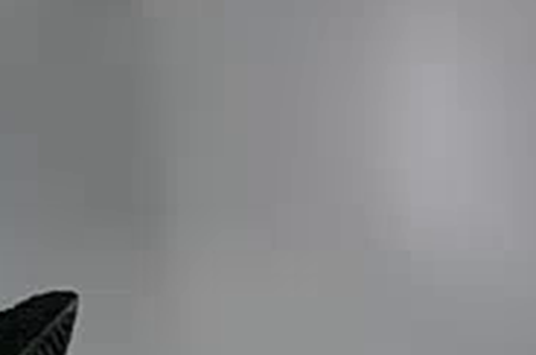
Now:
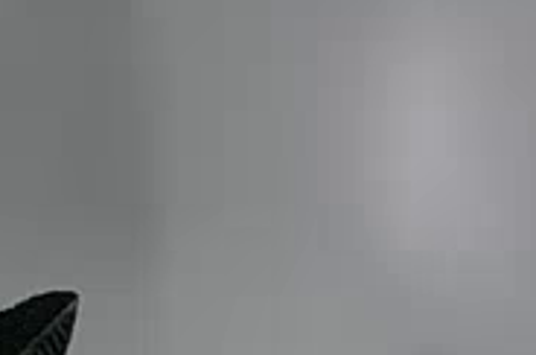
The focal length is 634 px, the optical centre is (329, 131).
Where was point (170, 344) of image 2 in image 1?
[160, 314]
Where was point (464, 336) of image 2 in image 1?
[472, 301]
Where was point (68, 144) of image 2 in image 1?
[33, 97]
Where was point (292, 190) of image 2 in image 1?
[279, 146]
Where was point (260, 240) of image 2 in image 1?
[248, 200]
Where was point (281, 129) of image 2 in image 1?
[262, 79]
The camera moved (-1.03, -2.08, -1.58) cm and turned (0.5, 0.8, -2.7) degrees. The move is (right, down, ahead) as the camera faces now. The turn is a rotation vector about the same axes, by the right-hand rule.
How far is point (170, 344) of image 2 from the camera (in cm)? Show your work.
Match in image 1: (160, 314)
Lens distortion: small
Corrected for the turn = (160, 314) rotated by (-0.5, -0.8, 2.7) degrees = (141, 312)
Shift in y = 312 - 344 = -32 px
Pixels from centre = 312 - 131 = 181 px
Depth = (focal length * move down - pixels from centre * move ahead) / shift = (634 * (-2.08) - 181 * (-1.58)) / (-32) = (-1318.72 - (-285.98)) / (-32) = -1032.74 / (-32) = 32.3 cm
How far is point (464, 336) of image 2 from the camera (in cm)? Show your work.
Match in image 1: (472, 301)
Lens distortion: small
Corrected for the turn = (472, 301) rotated by (-0.5, -0.8, 2.7) degrees = (455, 313)
Shift in y = 313 - 336 = -23 px
Pixels from centre = 313 - 131 = 182 px
Depth = (focal length * move down - pixels from centre * move ahead) / shift = (634 * (-2.08) - 182 * (-1.58)) / (-23) = (-1318.72 - (-287.56)) / (-23) = -1031.16 / (-23) = 44.8 cm
